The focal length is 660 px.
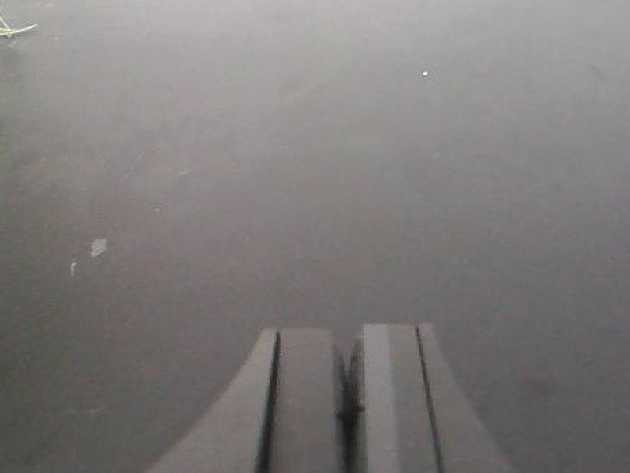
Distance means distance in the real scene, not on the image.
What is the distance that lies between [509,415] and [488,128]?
226 millimetres

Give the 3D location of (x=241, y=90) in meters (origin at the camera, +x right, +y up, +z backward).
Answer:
(-0.056, 0.111, -0.503)

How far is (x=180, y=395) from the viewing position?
284 mm

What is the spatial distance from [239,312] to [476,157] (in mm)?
182

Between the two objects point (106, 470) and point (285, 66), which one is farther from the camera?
point (285, 66)

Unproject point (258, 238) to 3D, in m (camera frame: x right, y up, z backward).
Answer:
(-0.030, -0.001, -0.362)

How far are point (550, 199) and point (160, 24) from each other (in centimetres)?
41.0

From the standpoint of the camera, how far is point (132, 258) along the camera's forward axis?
358 millimetres

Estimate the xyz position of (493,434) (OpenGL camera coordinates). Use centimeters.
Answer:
(6.9, -7.6, -25.7)

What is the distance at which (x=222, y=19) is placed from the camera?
0.62 m

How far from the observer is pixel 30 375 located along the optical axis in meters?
0.30

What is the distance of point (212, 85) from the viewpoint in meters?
0.51

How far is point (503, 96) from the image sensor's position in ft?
1.53

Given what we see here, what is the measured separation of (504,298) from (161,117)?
28.3 centimetres

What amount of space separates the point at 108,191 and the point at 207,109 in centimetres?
10.9

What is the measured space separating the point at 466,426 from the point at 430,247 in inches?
10.25

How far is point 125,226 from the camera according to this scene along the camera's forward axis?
38.0 centimetres

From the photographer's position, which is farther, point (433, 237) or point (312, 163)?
point (312, 163)

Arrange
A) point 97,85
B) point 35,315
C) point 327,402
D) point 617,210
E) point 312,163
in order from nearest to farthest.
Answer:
1. point 327,402
2. point 35,315
3. point 617,210
4. point 312,163
5. point 97,85

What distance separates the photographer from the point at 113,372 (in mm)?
297

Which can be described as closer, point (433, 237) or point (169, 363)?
point (169, 363)

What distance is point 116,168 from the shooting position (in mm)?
428

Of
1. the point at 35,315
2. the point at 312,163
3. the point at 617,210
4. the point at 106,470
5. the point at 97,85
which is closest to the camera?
the point at 106,470
